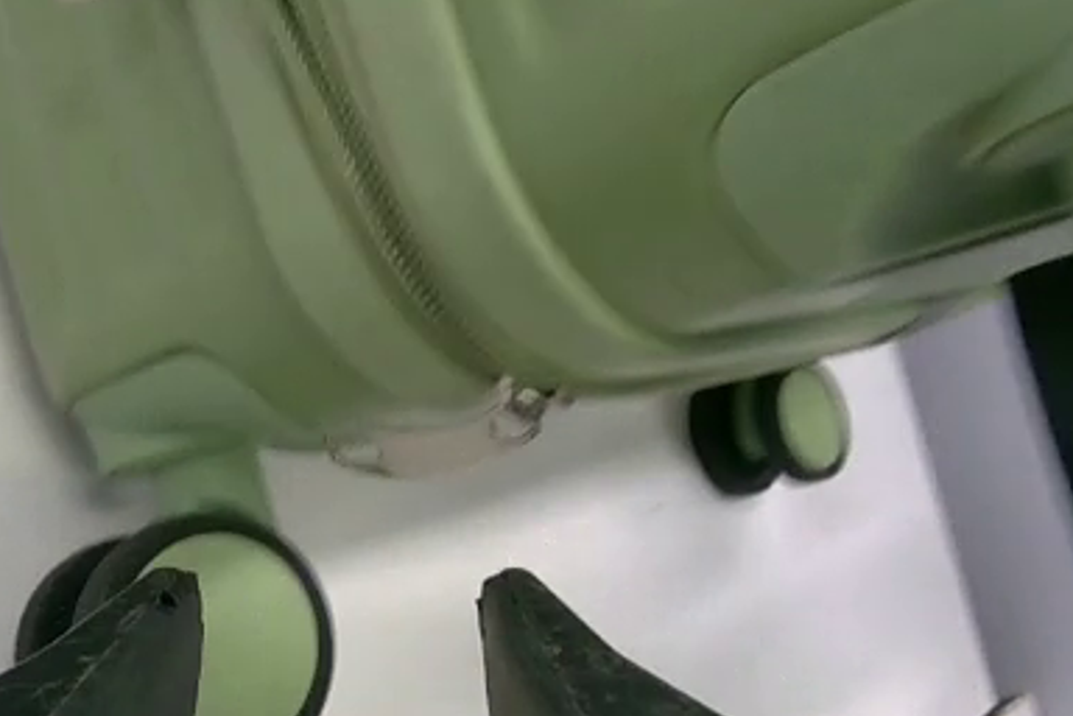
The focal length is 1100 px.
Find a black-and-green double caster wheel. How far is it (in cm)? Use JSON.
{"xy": [764, 429], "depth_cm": 46.7}
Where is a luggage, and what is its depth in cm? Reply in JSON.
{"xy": [412, 118], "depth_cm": 15.4}
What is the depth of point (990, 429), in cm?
75.2
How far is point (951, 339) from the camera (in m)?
0.764
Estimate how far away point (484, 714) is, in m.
0.343
